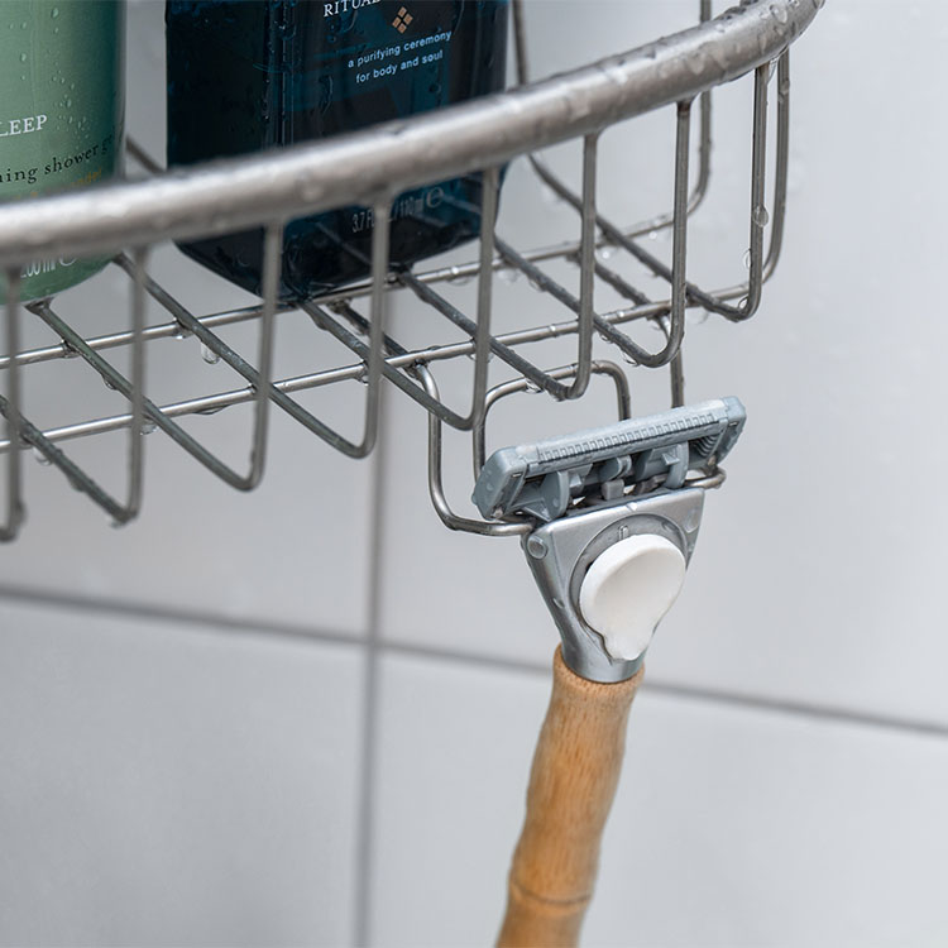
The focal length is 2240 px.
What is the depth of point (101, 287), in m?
0.429
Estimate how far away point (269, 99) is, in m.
0.328
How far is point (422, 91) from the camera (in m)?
0.343
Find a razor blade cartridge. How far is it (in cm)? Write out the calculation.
Pixel: (608, 461)
Edges: (472, 497), (742, 424)
Size in pixels = √((742 − 472)² + (497 − 424)²) = 280 px
Real size ≈ 4.1 cm
Distance from the camera = focal length × real size / size in pixels = 2240 × 4.1 / 280 = 32.8 cm
